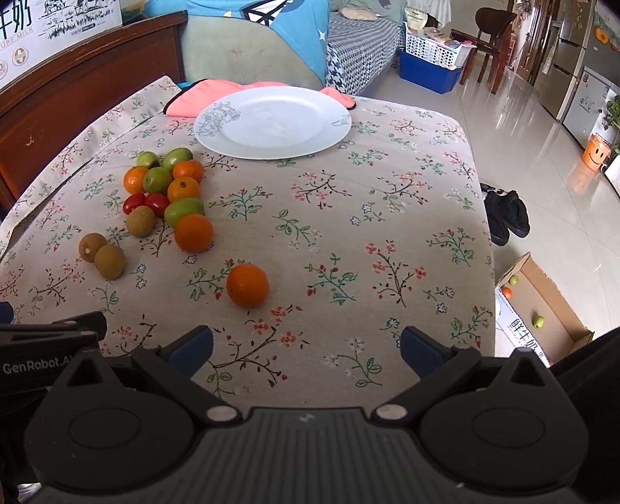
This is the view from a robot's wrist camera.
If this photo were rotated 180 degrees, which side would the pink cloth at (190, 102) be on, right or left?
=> right
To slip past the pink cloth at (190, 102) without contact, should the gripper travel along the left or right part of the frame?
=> right
